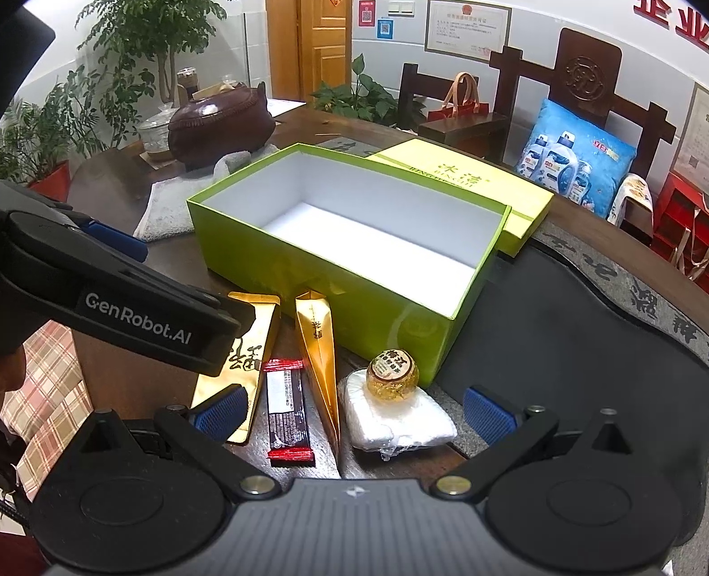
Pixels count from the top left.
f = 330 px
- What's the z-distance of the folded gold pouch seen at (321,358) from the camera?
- 22.2 centimetres
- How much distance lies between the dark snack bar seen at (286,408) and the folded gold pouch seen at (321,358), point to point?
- 5.6 centimetres
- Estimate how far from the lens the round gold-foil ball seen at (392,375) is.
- 22.0 centimetres
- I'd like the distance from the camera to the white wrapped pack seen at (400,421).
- 21.6 centimetres
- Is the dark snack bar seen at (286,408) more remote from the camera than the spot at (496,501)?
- Yes
